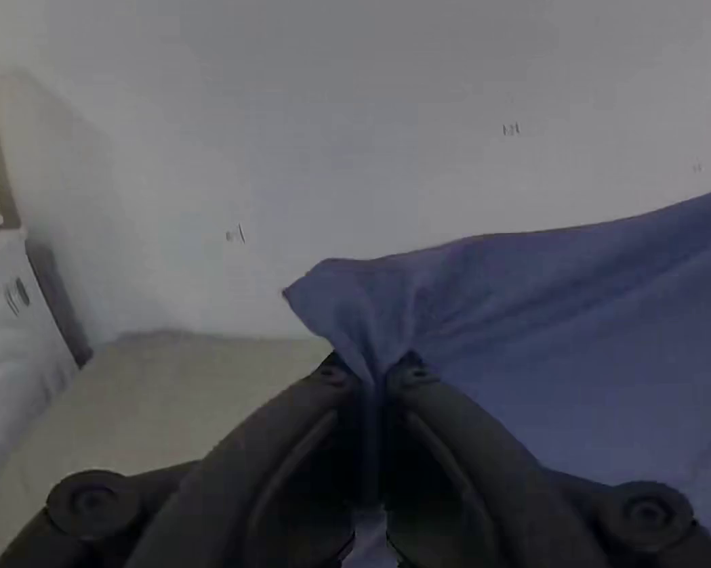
Is the distance from the camera to the point at <320, 45> greater than the distance to the point at <112, 277>? (yes/no)
Answer: No.
Give me the range from the camera to the point at <175, 103>. Round it. Tell me briefly.
Answer: Close to 0.72 metres.
Tell me the distance from the viewpoint to the point at <641, 165>. Round it. Tell me briefly.
Answer: 0.75 metres, roughly.
Compute the depth of the point at <53, 289> in camera coordinates. Round it. Answer in a sentence.
Answer: It's 1.00 metres away.
How far do you reckon the point at <321, 11> is from the point at <320, 45>? Round it. Answer in a sentence.
Answer: I'd say 0.07 metres.
Between the point at <251, 278> and the point at <321, 11>, which is at greater depth? Answer in a sentence.
Answer: The point at <251, 278>, it's more distant.
What is the true 3D distance from the point at <641, 165> to the point at <112, 277>? Round it. Tell me briefly.
Answer: About 1.43 metres.
